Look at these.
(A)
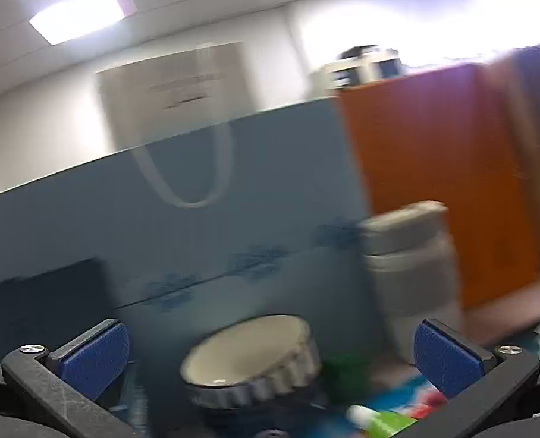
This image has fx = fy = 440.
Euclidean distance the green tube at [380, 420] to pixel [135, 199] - 277 millimeters
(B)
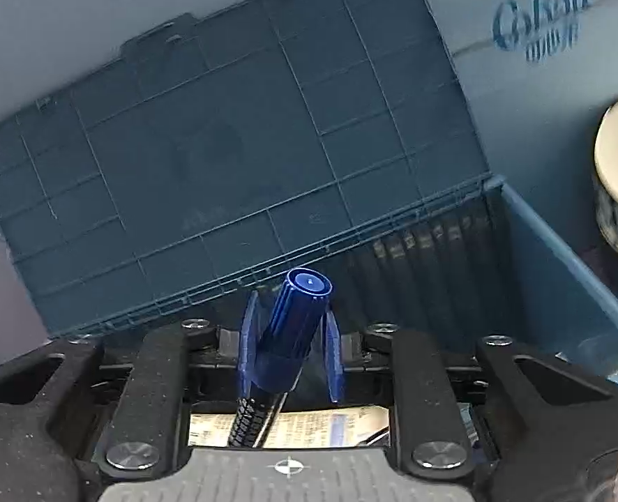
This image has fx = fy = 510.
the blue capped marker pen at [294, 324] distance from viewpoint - 108 millimeters
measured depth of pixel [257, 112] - 190 millimeters
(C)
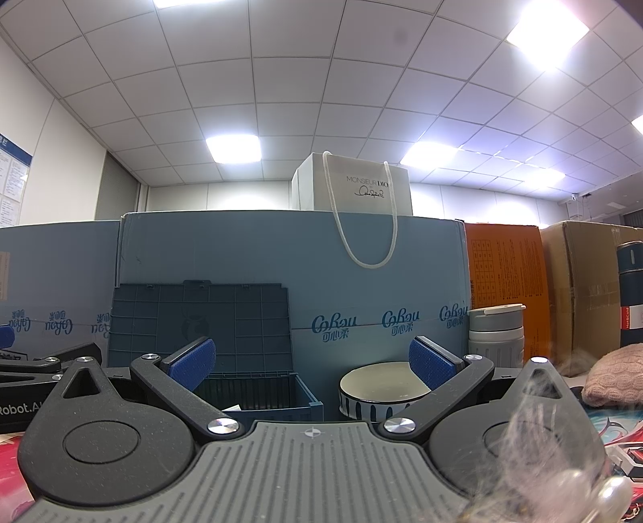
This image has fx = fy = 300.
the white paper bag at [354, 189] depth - 389 millimeters
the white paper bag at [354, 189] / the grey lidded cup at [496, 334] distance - 264 millimeters
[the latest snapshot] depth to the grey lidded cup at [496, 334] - 310 millimeters
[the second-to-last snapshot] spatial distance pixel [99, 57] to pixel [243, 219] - 87 millimeters
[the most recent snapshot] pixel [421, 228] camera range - 379 millimeters
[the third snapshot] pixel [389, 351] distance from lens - 344 millimeters
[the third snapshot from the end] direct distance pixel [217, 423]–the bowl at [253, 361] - 57 millimeters
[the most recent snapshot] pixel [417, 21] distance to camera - 1390 millimeters
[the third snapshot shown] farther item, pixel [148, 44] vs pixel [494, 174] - Pixel [494, 174]
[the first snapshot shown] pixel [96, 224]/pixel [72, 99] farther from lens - Pixel [72, 99]
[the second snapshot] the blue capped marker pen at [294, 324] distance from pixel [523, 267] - 126 millimeters
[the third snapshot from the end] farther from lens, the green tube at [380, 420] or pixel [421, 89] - Pixel [421, 89]
